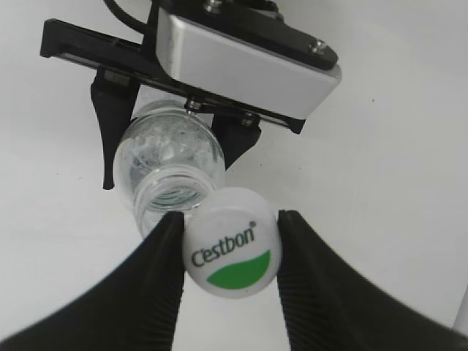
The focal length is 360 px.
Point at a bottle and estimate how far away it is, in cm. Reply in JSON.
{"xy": [170, 149], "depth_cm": 16.5}
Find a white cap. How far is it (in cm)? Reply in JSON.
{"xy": [231, 238], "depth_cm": 9.7}
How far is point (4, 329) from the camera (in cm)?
28.6
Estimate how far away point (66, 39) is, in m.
0.19
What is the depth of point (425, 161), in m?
0.33
